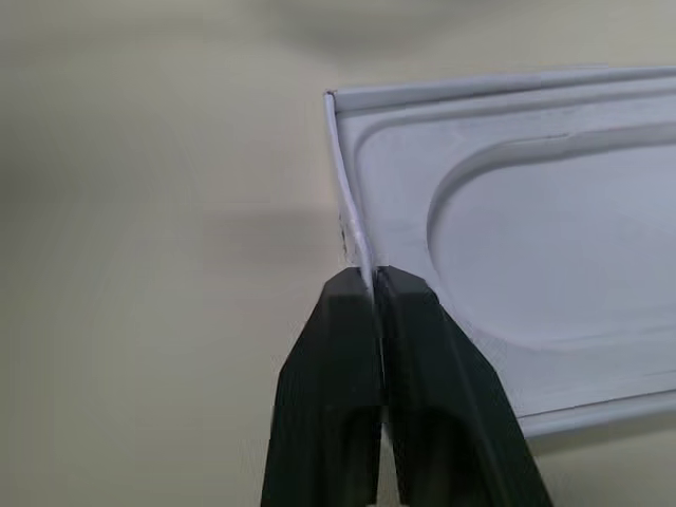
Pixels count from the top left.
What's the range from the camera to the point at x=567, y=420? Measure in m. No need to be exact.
0.09 m
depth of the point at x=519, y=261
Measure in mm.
110 mm
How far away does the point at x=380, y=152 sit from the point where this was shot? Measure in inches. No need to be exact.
5 in
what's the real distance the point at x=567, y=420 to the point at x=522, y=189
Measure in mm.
62 mm
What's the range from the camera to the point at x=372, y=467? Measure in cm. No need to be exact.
6 cm
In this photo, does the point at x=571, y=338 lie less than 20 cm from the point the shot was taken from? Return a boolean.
True
